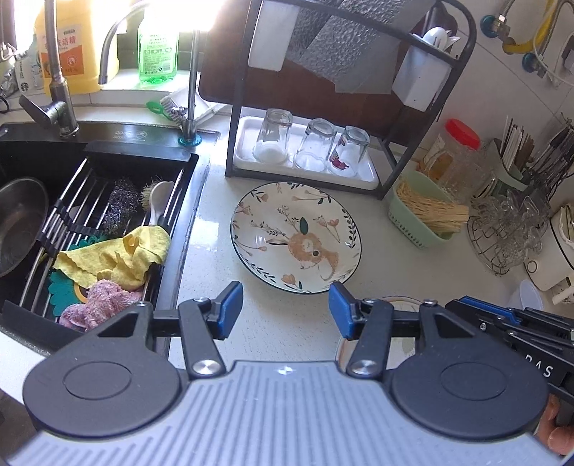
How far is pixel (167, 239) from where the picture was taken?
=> about 0.355 m
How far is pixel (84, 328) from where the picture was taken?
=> about 0.275 m
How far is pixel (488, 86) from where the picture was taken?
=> about 0.417 m
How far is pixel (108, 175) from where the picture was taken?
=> about 0.441 m
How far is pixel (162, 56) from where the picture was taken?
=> about 0.443 m
